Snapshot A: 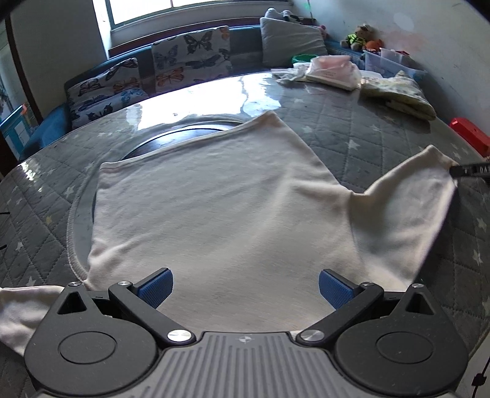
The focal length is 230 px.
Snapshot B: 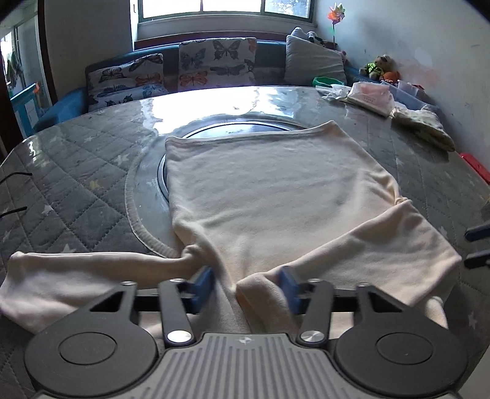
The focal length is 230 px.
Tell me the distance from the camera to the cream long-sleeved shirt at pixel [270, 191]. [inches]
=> 9.8 inches
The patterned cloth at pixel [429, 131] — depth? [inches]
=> 15.8 inches
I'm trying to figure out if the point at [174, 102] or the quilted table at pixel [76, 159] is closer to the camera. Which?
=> The quilted table at pixel [76, 159]
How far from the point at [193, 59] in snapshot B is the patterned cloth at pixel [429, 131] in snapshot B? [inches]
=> 64.0 inches
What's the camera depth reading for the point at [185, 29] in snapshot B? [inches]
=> 67.4 inches
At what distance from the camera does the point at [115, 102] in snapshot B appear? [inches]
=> 48.1 inches
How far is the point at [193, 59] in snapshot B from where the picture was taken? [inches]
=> 54.8 inches
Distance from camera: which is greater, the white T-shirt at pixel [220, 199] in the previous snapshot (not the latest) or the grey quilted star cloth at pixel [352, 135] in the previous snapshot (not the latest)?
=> The grey quilted star cloth
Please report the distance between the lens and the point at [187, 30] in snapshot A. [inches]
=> 58.9 inches
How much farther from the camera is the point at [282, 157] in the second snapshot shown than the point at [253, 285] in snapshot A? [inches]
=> 4.8 inches
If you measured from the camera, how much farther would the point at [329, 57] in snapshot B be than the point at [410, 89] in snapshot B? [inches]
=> 19.1 inches
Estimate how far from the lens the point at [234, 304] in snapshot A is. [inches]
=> 6.4 inches
